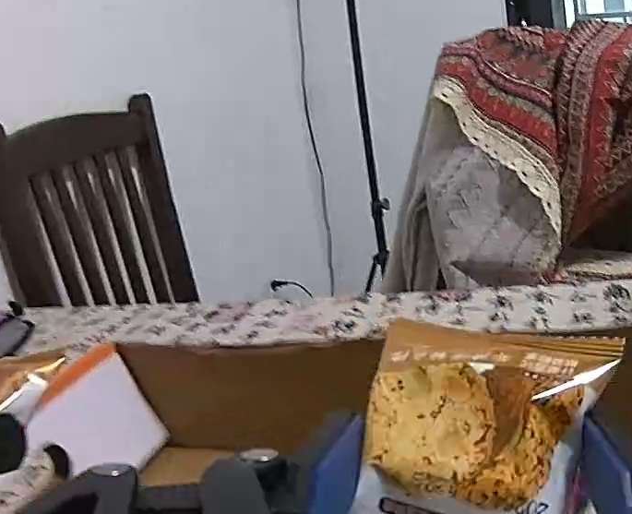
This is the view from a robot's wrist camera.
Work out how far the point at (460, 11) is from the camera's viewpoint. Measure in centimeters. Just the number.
170.9
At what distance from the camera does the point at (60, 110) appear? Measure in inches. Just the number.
41.4
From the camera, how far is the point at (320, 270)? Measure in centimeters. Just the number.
196.4
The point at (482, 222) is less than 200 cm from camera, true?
yes
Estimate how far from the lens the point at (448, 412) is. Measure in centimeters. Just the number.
14.1
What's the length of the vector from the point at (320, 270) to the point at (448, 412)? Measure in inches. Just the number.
71.8
